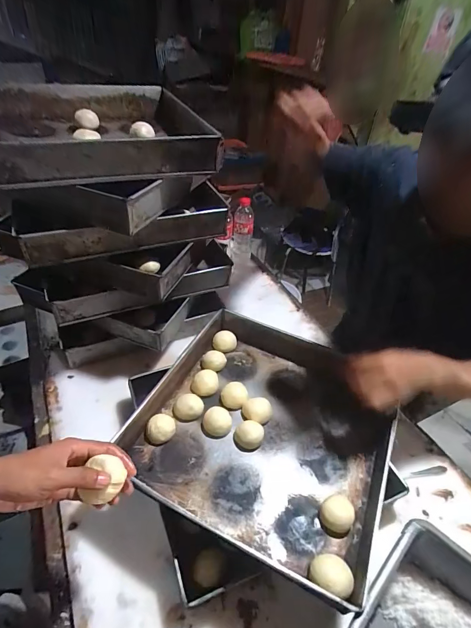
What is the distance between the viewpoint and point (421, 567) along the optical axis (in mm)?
522

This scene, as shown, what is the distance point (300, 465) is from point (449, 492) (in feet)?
1.024

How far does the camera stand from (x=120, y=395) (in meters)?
0.779

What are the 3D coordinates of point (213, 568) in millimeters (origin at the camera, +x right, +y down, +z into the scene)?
(-34, 402, 539)

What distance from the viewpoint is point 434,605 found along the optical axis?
500mm

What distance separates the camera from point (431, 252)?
0.687 meters

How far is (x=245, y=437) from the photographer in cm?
62.4

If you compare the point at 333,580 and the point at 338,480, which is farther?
the point at 338,480

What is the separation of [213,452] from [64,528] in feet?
0.921

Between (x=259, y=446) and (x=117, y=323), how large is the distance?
407mm

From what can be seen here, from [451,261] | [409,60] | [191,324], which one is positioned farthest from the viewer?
[409,60]

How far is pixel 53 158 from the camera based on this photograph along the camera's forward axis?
561 millimetres

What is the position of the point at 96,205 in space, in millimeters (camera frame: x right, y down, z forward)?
(-248, -194, 610)

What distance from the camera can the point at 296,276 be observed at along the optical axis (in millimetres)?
2888

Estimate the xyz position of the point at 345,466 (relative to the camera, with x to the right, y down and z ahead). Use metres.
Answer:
(0.199, 0.277, 0.621)

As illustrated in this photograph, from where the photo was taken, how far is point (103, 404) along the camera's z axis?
772 millimetres

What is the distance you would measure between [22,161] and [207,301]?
1.561ft

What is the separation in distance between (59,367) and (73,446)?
474mm

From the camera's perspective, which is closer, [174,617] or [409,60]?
[174,617]

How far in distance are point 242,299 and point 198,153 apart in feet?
1.767

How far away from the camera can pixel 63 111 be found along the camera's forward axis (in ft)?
2.881

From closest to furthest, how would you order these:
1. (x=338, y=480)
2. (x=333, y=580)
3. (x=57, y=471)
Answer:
(x=57, y=471)
(x=333, y=580)
(x=338, y=480)

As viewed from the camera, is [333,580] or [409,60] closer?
[333,580]
